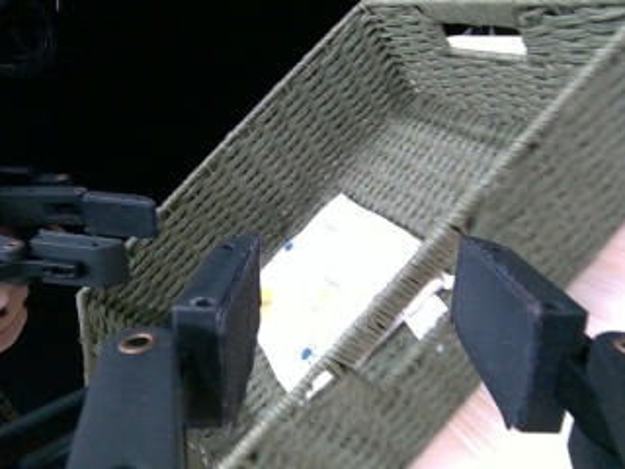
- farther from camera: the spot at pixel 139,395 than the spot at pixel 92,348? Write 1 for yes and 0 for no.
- 0
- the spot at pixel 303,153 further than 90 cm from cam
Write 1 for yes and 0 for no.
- 0
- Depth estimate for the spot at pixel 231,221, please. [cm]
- 41.9 cm
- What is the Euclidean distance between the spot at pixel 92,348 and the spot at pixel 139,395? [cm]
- 31.6 cm
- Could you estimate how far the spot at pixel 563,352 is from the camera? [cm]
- 6.5 cm
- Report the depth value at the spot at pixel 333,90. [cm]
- 41.8 cm
